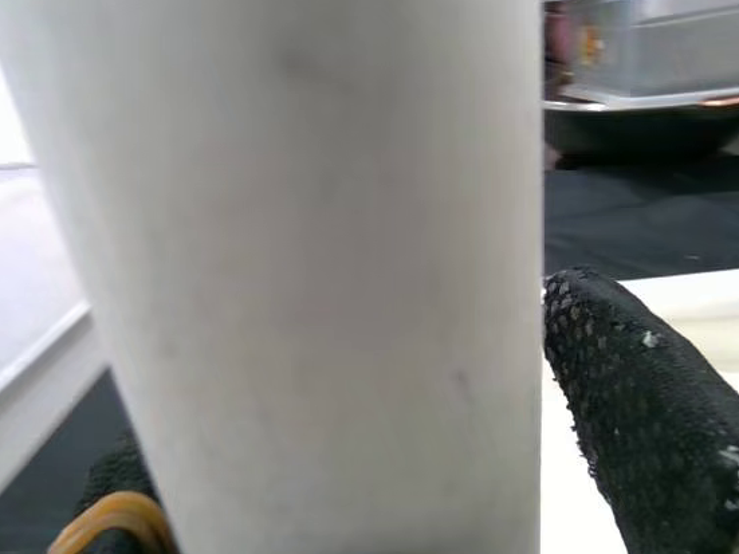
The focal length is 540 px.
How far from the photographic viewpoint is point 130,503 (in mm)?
61

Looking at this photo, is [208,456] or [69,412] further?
[69,412]

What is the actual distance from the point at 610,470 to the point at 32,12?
78 mm

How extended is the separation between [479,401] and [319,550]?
23 millimetres

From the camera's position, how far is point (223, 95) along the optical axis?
0.129 ft

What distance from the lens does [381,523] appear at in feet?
0.184

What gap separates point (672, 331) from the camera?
7.2cm

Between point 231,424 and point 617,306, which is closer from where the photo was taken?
point 231,424

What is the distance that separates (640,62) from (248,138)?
0.522 meters

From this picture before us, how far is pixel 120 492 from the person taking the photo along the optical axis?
0.203 feet

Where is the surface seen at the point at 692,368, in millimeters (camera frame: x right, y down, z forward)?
(40, 11, 65)

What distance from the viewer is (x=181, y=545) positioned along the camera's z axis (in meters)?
0.062

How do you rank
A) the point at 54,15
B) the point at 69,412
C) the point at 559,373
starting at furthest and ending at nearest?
1. the point at 69,412
2. the point at 559,373
3. the point at 54,15

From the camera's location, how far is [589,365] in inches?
3.02

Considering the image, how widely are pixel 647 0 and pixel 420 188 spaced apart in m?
0.515

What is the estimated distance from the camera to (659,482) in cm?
6.2

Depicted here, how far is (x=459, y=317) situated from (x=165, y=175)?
0.028m

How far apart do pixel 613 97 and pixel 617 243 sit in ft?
0.579

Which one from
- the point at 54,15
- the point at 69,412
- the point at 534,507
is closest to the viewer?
the point at 54,15

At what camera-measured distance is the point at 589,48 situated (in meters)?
0.547

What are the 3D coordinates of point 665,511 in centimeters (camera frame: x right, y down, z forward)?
(3.4, 2.7, 6.1)

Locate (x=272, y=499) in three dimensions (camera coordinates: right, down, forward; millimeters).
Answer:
(-10, 23, 55)

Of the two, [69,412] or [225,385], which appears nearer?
[225,385]
